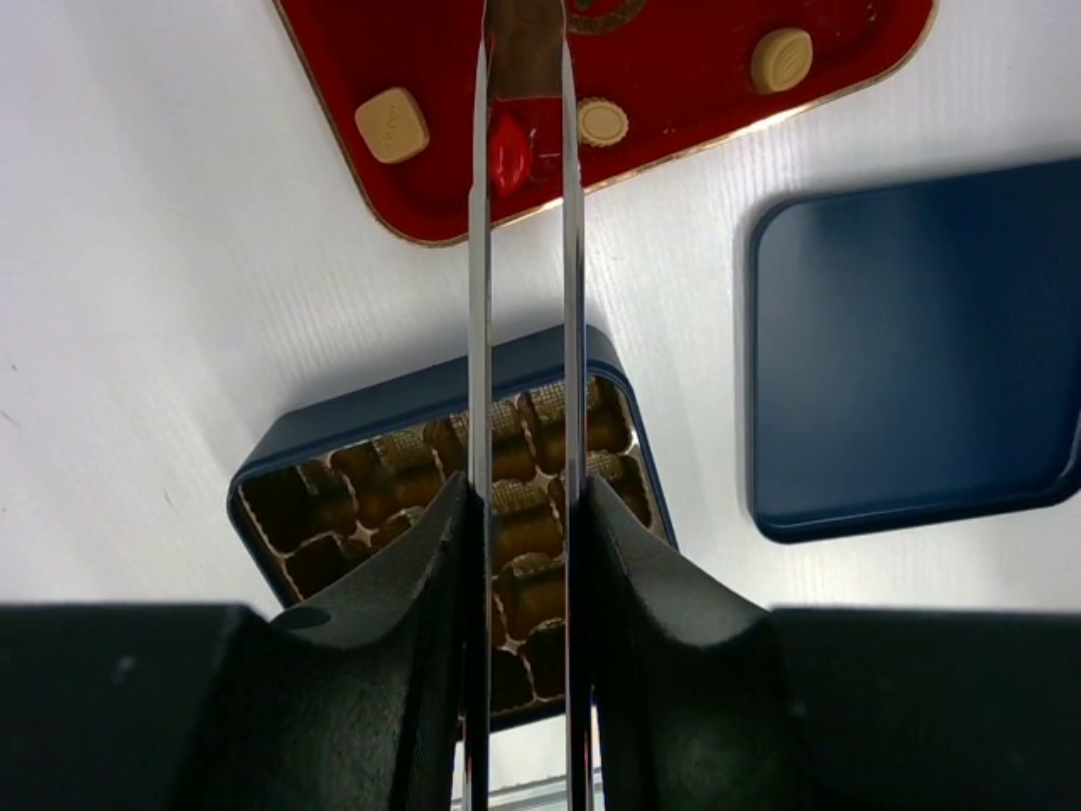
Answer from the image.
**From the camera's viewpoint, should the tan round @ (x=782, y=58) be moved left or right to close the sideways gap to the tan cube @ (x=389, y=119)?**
left

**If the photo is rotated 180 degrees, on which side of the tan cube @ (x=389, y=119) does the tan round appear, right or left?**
left

